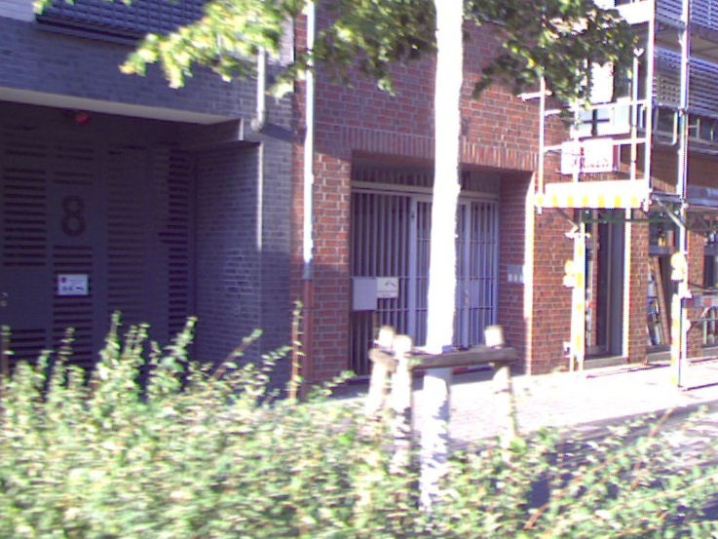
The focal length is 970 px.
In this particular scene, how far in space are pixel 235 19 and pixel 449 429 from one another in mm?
5493

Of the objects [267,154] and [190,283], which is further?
[190,283]

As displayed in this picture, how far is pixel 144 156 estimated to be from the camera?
34.6ft

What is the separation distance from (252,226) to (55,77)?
2.51m

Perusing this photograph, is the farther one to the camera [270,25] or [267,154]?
[267,154]

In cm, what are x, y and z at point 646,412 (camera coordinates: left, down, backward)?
(-293, 140, -965)

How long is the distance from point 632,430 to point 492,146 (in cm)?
471

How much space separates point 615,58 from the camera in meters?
5.47

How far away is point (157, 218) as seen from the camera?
12.1 m

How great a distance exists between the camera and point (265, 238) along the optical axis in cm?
1003

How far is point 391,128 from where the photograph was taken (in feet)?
36.4

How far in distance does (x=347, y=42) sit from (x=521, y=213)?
8613 millimetres

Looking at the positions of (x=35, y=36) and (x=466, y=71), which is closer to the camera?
(x=466, y=71)

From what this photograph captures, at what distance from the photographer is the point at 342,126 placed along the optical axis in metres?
10.7

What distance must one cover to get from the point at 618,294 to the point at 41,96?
888 centimetres

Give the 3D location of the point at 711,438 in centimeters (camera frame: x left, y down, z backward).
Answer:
(-307, 141, -821)

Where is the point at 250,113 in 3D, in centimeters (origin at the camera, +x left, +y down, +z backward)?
(108, -151, -988)

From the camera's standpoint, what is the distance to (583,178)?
1335cm

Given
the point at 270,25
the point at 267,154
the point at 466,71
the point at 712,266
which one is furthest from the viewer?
the point at 712,266

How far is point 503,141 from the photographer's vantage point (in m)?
12.4

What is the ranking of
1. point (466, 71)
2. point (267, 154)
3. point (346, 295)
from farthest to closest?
point (346, 295)
point (267, 154)
point (466, 71)

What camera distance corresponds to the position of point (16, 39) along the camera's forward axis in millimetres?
8387

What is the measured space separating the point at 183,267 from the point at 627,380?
18.4 ft
